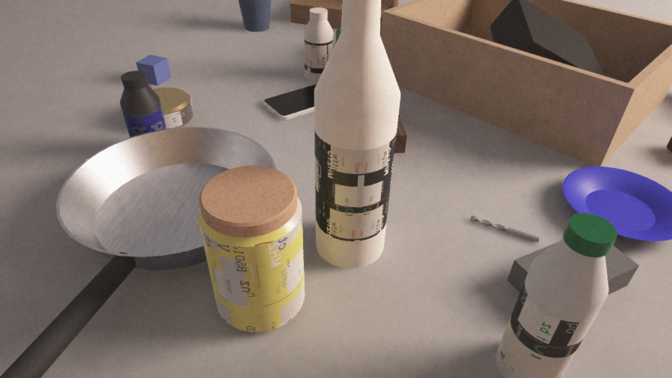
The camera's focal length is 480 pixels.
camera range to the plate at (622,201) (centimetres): 59.6
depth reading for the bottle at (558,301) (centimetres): 33.2
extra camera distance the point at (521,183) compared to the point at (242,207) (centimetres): 25.5
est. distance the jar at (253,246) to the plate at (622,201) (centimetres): 48.1
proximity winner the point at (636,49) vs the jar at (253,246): jar at (253,246)
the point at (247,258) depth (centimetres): 37.4
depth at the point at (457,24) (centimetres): 97.1
